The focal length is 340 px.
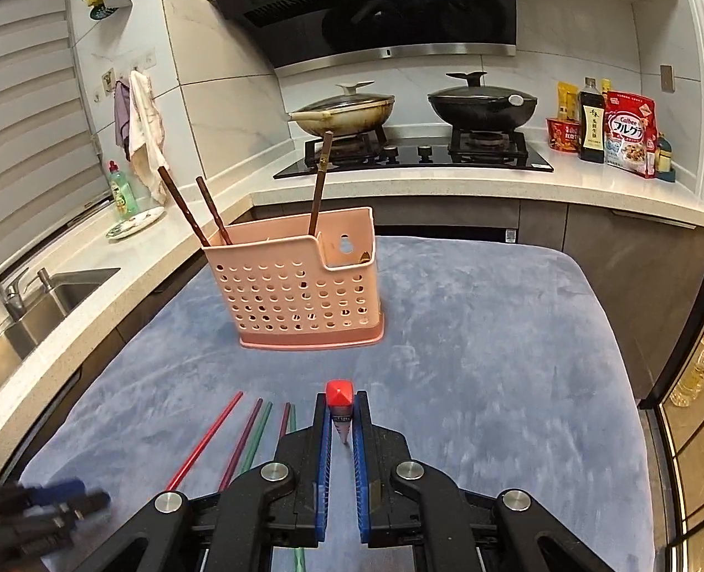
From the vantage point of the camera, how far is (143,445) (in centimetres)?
30.1

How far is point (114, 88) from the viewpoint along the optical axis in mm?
764

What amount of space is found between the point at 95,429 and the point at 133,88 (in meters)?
0.918

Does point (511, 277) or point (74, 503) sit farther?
point (511, 277)

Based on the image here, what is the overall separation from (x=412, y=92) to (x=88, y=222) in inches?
48.51

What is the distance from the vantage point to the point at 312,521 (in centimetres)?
6.0

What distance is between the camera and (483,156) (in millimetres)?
834

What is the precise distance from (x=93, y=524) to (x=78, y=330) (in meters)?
0.326

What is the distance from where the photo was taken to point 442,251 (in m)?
0.561

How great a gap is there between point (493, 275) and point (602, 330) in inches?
7.23

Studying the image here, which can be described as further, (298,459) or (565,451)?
(565,451)

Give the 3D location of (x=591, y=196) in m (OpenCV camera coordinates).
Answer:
(0.533, -0.214, 0.613)

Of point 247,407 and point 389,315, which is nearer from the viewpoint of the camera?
point 247,407

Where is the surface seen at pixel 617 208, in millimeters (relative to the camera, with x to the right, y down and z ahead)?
(603, -195, 597)

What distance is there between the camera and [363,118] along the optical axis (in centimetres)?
89.6

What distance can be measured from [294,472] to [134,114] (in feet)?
3.545

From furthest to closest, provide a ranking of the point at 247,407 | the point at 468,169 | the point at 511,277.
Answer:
the point at 468,169 > the point at 511,277 > the point at 247,407

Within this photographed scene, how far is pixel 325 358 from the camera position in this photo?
38.7 centimetres

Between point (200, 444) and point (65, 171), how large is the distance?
1.092 metres

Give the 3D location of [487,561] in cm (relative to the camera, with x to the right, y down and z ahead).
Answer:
(3.0, 5.9, 5.3)

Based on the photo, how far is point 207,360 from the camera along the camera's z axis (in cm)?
41.0

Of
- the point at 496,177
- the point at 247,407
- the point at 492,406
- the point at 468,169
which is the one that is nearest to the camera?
the point at 492,406

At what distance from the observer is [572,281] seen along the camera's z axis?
0.439 meters
